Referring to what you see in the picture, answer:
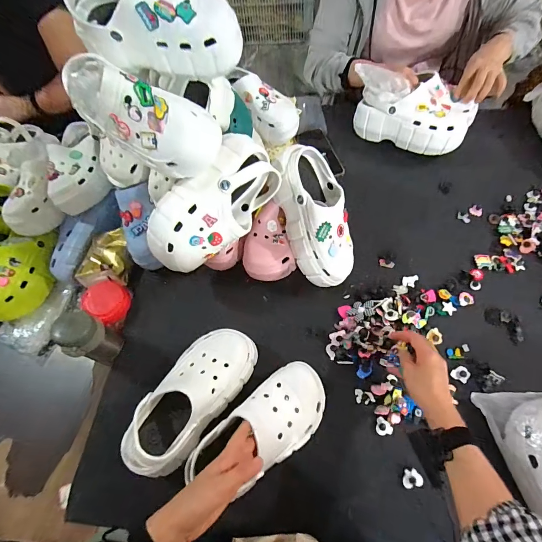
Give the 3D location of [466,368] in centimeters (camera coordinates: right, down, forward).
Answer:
(34.1, 17.1, 53.3)

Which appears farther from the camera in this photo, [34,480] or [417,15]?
[417,15]

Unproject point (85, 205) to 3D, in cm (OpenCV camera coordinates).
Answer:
(-40.5, -14.0, 73.4)

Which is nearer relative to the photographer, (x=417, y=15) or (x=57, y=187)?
(x=57, y=187)

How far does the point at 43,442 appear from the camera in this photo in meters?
0.65

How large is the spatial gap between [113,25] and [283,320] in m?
0.53

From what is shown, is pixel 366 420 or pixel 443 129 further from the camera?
pixel 443 129

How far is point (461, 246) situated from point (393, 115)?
0.33m

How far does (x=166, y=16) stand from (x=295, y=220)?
33.6 centimetres

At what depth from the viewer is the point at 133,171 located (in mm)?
651

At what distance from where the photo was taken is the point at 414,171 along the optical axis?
751mm

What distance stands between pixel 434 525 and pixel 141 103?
2.359 feet

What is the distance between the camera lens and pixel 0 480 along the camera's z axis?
616 millimetres

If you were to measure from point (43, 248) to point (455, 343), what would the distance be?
2.937 ft

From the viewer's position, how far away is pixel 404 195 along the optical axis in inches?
28.88

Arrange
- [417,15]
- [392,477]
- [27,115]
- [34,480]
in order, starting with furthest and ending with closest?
[27,115] > [417,15] > [34,480] > [392,477]

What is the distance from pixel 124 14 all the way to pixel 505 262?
2.487 ft

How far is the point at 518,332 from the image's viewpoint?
1.822 ft

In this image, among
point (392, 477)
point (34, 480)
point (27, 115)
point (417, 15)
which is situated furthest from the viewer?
point (27, 115)

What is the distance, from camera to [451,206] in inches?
27.58

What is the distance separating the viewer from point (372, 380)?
1.776ft

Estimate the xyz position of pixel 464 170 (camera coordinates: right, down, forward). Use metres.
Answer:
(0.447, -0.228, 0.725)

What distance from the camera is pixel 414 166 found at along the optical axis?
0.76m
